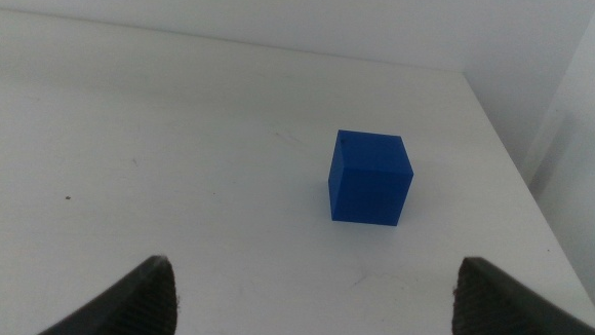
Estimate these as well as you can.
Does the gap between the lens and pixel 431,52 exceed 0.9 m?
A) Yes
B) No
B) No
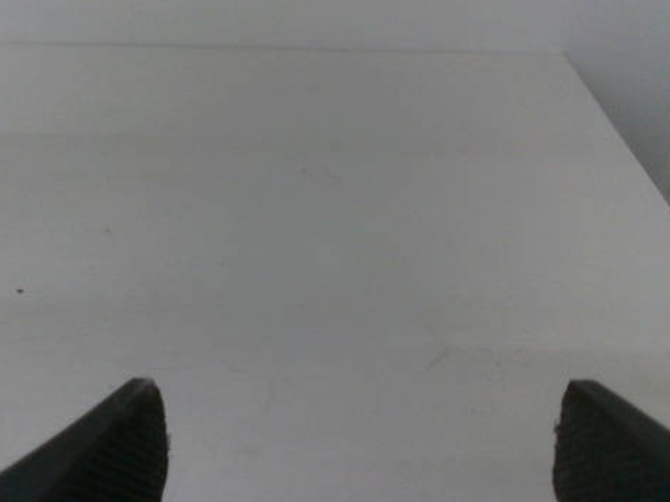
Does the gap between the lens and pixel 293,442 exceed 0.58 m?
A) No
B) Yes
A) No
